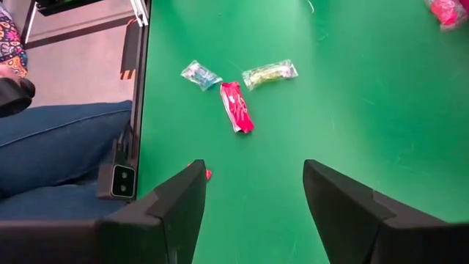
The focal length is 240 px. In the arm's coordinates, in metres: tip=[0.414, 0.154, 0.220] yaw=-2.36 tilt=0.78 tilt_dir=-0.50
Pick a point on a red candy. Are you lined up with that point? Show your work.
Red candy: pixel (230, 90)
Where the gripper would land if lowered vertically: (288, 206)
Offset right in the image ≈ -0.071 m
Offset up in the image ≈ 0.169 m
Image right, in the arm's axes = (cos(yaw), sin(yaw)) = (cos(-2.36), sin(-2.36)) = (-0.710, -0.704)
Image up, in the arm's axes = (-sin(yaw), cos(yaw)) = (0.704, -0.710)
Move = offset right × image right + offset up × image up = -0.071 × (-0.710, -0.704) + 0.169 × (0.704, -0.710) = (0.169, -0.070) m
Goal = tip + move = (0.414, 0.154) + (0.169, -0.070) = (0.583, 0.084) m
Distance to move = √(0.169² + (-0.070)²) = 0.183 m
Lined up (within 0.02 m)? 0.183 ≥ 0.02, so no
